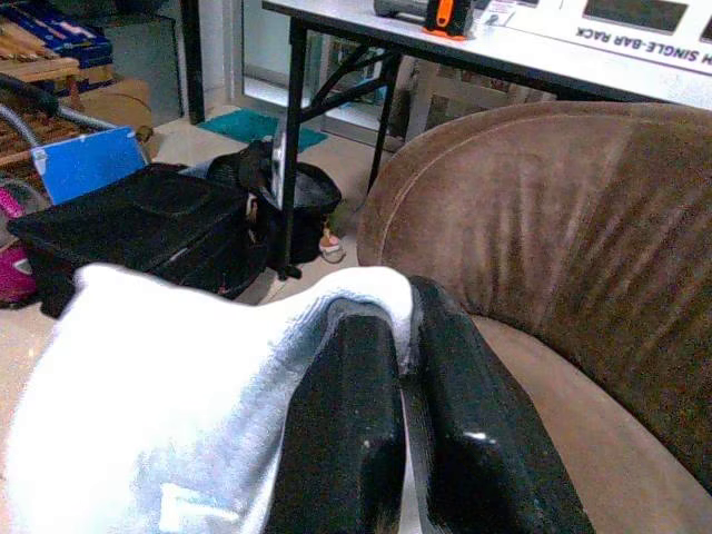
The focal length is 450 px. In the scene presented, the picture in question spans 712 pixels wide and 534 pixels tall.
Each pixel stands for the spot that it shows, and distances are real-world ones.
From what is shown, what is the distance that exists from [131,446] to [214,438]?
2.8 cm

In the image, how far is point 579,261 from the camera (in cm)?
65.7

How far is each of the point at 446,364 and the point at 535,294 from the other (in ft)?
2.251

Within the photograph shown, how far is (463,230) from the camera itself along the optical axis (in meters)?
0.677

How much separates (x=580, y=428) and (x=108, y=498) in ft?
1.984

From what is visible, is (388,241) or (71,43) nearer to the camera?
(388,241)

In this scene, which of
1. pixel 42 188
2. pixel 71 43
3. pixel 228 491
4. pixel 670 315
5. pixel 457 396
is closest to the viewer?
pixel 457 396

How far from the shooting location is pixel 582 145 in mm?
649

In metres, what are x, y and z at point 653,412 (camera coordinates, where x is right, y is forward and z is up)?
(0.399, 0.605, -0.198)

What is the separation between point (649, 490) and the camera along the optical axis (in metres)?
0.532

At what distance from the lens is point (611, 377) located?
64.6 cm

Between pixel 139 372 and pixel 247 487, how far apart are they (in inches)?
1.66

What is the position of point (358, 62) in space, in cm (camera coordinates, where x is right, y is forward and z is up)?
(1.3, 104.1, 45.7)

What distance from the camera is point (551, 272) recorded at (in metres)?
0.680

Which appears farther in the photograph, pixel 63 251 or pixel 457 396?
pixel 63 251

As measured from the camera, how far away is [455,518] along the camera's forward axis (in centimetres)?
6.2

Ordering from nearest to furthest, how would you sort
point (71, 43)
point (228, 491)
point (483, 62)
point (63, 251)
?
point (228, 491) → point (483, 62) → point (63, 251) → point (71, 43)

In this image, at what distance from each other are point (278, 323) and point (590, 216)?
2.171 ft

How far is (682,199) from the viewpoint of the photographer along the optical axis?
586mm

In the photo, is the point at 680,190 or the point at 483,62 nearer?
the point at 680,190

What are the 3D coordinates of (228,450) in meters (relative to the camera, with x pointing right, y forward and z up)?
(-0.026, 0.095, -0.039)

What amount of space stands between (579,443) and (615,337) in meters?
0.163

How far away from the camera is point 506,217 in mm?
671
